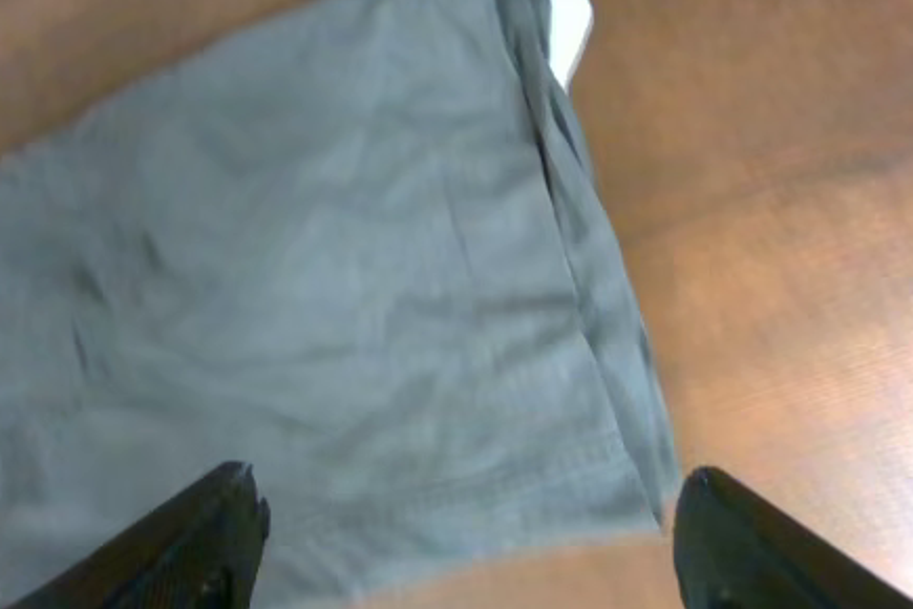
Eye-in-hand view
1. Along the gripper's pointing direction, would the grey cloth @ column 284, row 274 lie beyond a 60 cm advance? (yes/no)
no
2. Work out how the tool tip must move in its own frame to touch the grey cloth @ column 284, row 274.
Move 9.5 cm left, 8.6 cm down and 24.2 cm forward.
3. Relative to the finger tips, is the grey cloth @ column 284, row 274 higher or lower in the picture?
In the picture, the grey cloth @ column 284, row 274 appears higher than the finger tips.
